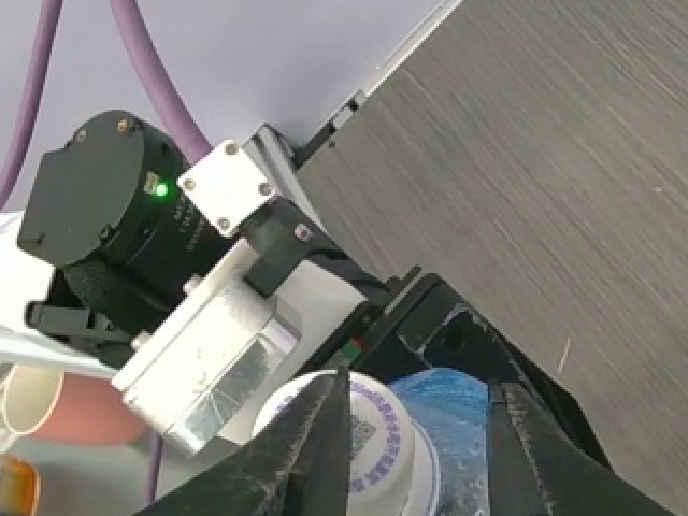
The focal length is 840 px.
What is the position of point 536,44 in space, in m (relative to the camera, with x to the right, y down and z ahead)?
(0.150, -0.166, 0.649)

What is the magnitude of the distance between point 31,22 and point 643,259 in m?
0.49

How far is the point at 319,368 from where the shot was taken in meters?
0.25

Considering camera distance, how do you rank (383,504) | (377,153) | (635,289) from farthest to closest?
(377,153) > (635,289) > (383,504)

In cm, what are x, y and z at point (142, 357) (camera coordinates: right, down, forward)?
(-4.9, 2.5, 21.4)

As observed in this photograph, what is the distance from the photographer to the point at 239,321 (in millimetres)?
205

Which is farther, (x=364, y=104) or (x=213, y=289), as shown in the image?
(x=364, y=104)

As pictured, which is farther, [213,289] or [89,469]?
[89,469]

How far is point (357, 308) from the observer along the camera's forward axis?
0.26 metres

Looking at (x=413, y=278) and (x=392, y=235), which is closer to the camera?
(x=413, y=278)

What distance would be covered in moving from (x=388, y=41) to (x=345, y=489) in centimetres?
72.6

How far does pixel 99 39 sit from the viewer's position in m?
0.71

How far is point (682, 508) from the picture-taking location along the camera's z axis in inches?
18.02

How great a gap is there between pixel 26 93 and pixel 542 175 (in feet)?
1.14

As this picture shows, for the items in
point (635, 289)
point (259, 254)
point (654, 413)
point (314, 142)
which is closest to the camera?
point (259, 254)

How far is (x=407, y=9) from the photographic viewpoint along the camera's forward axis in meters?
0.79

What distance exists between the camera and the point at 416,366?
0.25m

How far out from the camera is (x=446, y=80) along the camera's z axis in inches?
27.44

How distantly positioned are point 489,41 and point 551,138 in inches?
4.68

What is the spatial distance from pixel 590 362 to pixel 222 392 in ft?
1.22

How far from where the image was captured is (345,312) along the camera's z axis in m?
0.25

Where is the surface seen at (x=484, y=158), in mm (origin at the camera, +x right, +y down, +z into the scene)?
(109, -76, 642)
